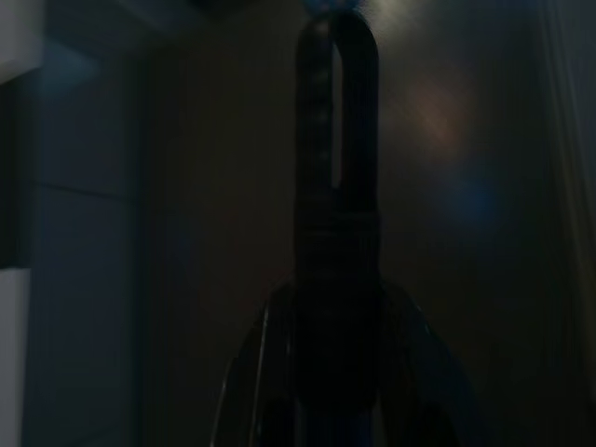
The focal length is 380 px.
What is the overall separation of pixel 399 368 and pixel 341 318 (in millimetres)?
17

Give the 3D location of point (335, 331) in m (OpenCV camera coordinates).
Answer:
(0.009, 0.026, 0.087)

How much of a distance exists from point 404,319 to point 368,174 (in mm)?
33

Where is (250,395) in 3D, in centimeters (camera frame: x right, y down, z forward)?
(-0.9, 3.2, 6.8)

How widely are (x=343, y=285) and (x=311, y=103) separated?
4.1cm

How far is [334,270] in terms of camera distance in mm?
85

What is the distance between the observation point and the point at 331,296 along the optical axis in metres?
0.086

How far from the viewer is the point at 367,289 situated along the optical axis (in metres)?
0.086

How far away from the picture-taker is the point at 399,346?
0.254ft

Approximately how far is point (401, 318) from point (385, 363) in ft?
0.035

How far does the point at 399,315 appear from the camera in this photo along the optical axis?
8.4 centimetres

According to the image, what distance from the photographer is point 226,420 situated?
0.211ft

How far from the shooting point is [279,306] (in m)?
0.088

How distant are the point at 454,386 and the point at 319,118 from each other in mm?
60

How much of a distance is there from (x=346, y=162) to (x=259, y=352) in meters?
0.044

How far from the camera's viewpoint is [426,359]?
72mm

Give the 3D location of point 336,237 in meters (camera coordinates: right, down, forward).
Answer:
(0.009, 0.004, 0.084)

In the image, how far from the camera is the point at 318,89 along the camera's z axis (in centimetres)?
8.2
